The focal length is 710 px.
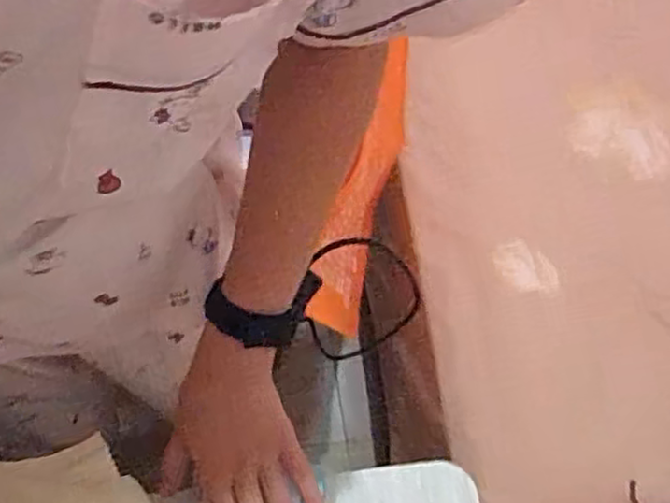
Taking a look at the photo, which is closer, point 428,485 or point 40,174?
point 40,174

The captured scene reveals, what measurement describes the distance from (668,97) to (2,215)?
3.658 feet

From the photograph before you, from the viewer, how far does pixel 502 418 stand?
0.897m

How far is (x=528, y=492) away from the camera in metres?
0.856

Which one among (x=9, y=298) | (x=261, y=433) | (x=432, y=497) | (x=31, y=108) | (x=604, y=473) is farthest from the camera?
(x=604, y=473)

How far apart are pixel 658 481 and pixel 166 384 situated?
598 mm

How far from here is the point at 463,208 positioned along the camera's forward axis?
0.997 metres

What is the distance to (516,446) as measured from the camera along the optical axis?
88.3 centimetres

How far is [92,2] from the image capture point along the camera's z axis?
0.216 metres

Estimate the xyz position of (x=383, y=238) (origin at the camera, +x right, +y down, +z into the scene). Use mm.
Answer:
(65, -14, 1016)

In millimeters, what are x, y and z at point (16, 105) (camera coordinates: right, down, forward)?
(-112, -51, 245)

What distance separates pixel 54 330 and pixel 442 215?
2.033 ft

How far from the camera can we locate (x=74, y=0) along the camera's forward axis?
0.215 meters

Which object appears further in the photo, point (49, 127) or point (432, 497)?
point (432, 497)

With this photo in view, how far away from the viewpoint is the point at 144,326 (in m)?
0.528

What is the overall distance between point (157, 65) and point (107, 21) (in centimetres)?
2.3

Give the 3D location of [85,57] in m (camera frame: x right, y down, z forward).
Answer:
(-0.082, -0.062, 0.232)

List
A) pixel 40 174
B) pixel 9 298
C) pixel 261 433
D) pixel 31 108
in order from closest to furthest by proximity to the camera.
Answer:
1. pixel 31 108
2. pixel 40 174
3. pixel 9 298
4. pixel 261 433

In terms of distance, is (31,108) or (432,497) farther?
(432,497)

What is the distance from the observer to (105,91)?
24.7 centimetres

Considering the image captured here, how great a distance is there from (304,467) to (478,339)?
0.471 meters

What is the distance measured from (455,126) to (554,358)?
1.154 feet

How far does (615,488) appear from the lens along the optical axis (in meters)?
0.865
